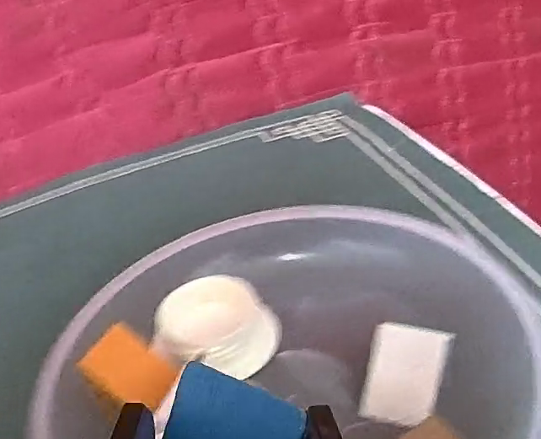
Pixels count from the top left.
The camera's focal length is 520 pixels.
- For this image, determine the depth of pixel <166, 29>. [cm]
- Approximately 48.5 centimeters.
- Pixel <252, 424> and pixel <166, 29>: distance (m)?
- Approximately 0.457 meters.
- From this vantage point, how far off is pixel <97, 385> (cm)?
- Approximately 21.2 centimeters.
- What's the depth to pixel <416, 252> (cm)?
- Approximately 26.7 centimeters.
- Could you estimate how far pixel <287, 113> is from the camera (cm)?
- Approximately 53.9 centimeters.
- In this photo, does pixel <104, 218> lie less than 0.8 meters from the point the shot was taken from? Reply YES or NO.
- YES.
